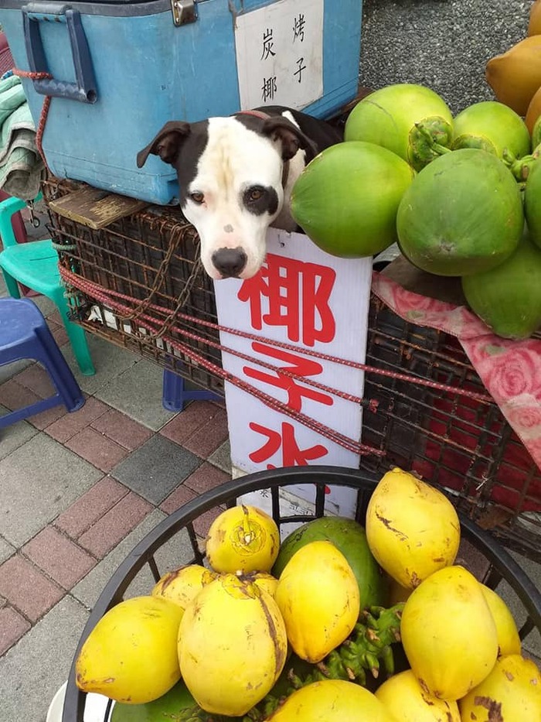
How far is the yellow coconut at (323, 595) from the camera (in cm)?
111.9
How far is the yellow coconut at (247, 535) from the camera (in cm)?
135.2
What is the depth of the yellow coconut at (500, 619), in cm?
120.2
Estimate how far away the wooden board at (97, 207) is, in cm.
164.0
